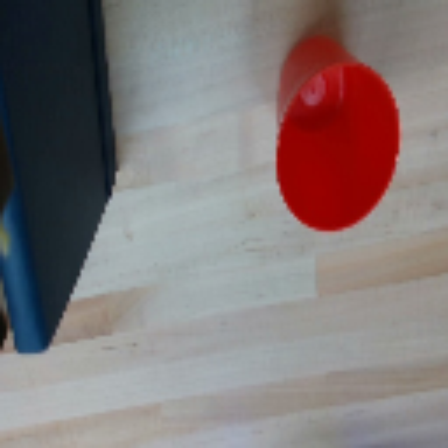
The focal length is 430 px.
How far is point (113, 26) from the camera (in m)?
0.330
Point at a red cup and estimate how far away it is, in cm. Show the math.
Pixel: (341, 145)
Edges: (278, 133), (397, 133)
Span in the image = 397 - 278 = 119 px
Actual span ≈ 8.8 cm
Distance from the camera = focal length × actual span / span in the image = 430 × 8.8 / 119 = 31.8 cm
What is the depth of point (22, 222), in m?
0.199
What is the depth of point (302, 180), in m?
0.315
